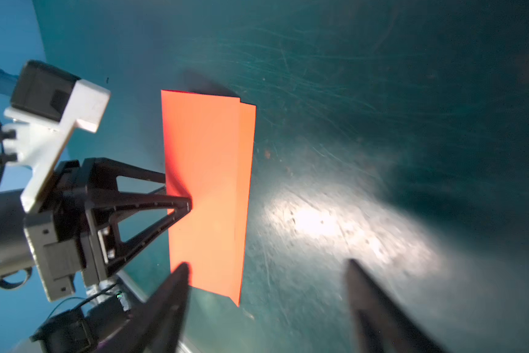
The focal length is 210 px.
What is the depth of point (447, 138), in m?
0.094
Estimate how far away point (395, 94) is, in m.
0.103
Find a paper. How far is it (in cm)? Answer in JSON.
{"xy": [208, 124], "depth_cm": 17.9}
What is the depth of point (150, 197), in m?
0.175
